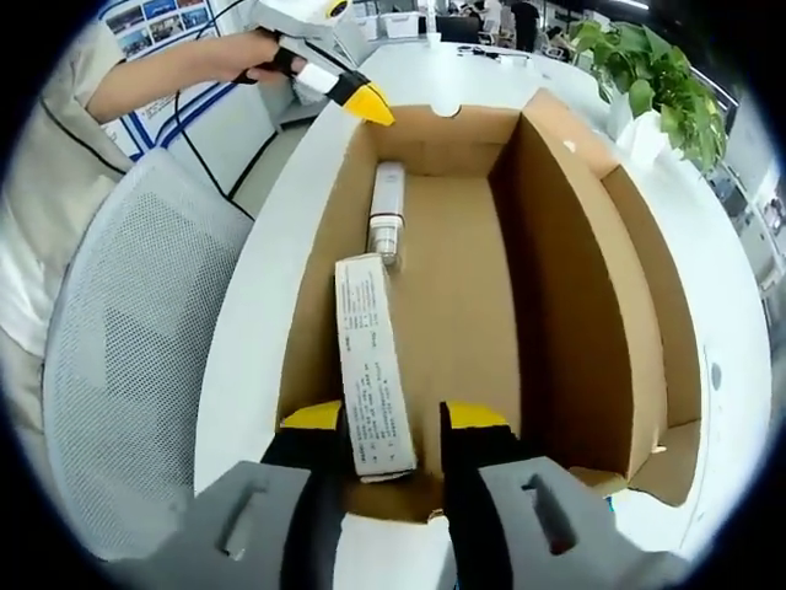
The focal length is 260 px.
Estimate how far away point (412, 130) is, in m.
0.218
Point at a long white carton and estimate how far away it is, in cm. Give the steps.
Location: (372, 364)
Opposite edges: (341, 372), (398, 363)
Apparent size = √((398 − 341)² + (372 − 363)²) = 58 px
Physical size ≈ 2.7 cm
Distance = focal length × physical size / apparent size = 260 × 2.7 / 58 = 12.1 cm
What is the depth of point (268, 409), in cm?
17.0
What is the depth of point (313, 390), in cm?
12.1
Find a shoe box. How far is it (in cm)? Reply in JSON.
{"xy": [577, 307], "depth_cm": 12.5}
